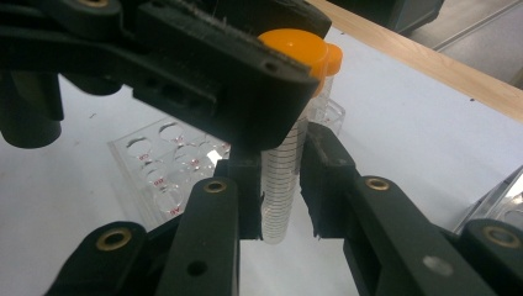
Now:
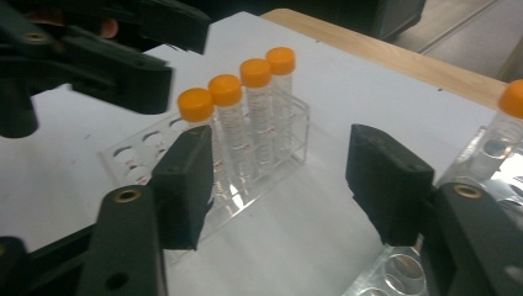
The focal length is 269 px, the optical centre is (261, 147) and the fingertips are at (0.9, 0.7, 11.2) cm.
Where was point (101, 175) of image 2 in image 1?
[112, 166]
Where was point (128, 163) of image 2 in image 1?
[143, 157]
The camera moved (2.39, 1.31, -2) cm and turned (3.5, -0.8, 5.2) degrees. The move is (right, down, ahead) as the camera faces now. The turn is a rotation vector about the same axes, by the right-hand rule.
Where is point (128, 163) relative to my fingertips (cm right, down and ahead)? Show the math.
Same point in image 1: (143, 157)
Lens distortion: small
Without the rotation = (143, 157) rotated by (-3.5, 0.8, -5.2) degrees = (149, 184)
Parallax in x = 149 - 128 = 21 px
Pixels from centre = 149 - 261 = -112 px
Depth = (focal length * move right - pixels from centre * move ahead) / parallax = (269 * 2.39 - (-112) * (-2)) / 21 = (642.91 - 224) / 21 = 418.91 / 21 = 19.9 cm
Right of the camera = (x - centre x) * depth / focal length = (128 - 261) * 19.9 / 269 = -9.8 cm
Down from the camera = (y - centre y) * depth / focal length = (163 - 147) * 19.9 / 269 = 1.2 cm
Offset = (right, down, depth) - fingertips = (-9.8, 1.2, 19.9) - (0.9, 0.7, 11.2) = (-10.7, 0.5, 8.7) cm
Would closing now pinch that exact spot? no
